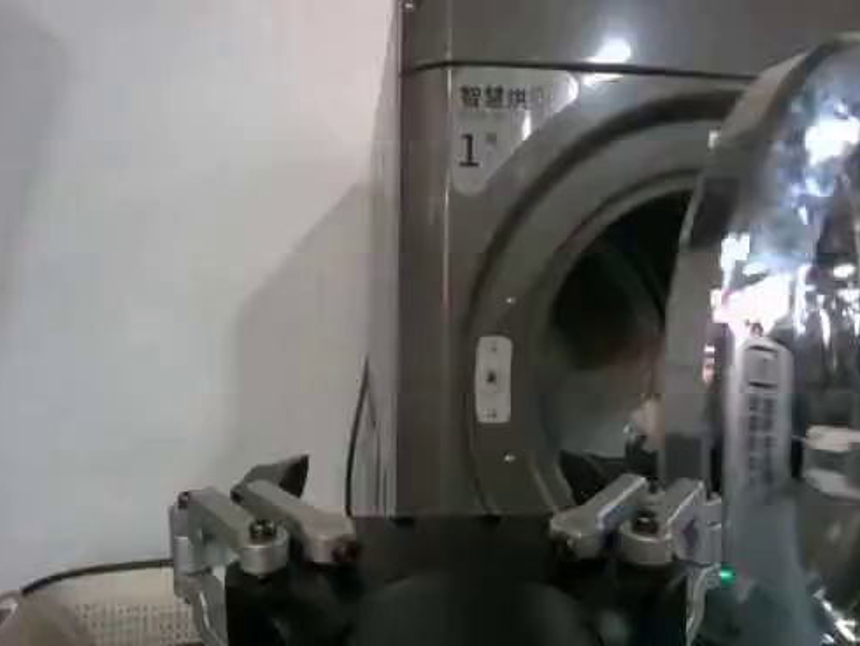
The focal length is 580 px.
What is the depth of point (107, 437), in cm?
123.7
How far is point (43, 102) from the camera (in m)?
1.227
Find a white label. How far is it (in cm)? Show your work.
Pixel: (495, 348)
Opposite edges: (491, 422), (494, 336)
Size in pixels = √((494 − 491)² + (422 − 336)²) = 86 px
Physical size ≈ 8.4 cm
Distance = focal length × physical size ÷ size in pixels = 580 × 8.4 ÷ 86 = 56.7 cm
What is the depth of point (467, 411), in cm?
56.1
